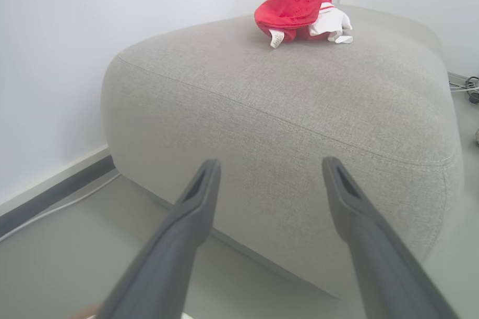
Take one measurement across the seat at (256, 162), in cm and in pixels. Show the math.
Physical size ~ 50.2 cm
Endpoints: (136, 183), (458, 129)
Size in the image = sqrt((458 - 136)**2 + (183 - 129)**2) = 326 px
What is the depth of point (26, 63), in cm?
41.1
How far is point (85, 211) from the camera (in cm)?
52.6
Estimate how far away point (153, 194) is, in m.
0.458
